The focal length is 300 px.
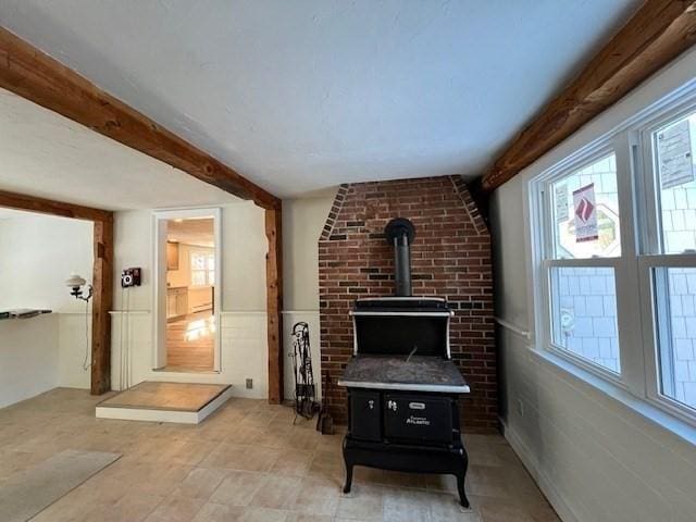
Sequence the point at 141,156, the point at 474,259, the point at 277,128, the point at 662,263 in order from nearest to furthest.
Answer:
the point at 662,263, the point at 277,128, the point at 141,156, the point at 474,259

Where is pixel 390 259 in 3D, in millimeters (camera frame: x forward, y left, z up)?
(3078, -438, 17)

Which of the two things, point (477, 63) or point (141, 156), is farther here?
point (141, 156)

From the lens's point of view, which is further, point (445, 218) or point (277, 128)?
point (445, 218)

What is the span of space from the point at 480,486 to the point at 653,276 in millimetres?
1765

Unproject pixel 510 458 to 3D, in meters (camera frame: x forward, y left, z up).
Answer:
(2.39, -1.29, -1.57)

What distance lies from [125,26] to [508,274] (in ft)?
9.51

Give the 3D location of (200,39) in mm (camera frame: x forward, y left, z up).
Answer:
(1109, 542, 814)

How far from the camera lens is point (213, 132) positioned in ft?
6.16

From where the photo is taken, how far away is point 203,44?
113 cm

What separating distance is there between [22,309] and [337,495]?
4.95 m

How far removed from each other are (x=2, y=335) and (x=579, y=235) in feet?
19.4

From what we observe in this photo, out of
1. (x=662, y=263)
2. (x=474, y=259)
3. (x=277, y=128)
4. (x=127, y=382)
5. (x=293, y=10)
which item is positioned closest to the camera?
(x=293, y=10)

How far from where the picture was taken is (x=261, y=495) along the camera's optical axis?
2051mm

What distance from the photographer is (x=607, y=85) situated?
1222 millimetres

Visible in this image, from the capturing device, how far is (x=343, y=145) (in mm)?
2135

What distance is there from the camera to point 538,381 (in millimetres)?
2133

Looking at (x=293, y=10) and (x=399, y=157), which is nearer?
(x=293, y=10)

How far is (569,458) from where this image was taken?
175cm

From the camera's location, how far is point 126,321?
4082 millimetres

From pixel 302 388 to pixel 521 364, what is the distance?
2250 millimetres

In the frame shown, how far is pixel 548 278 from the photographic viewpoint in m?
2.10

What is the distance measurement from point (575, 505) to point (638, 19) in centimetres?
229
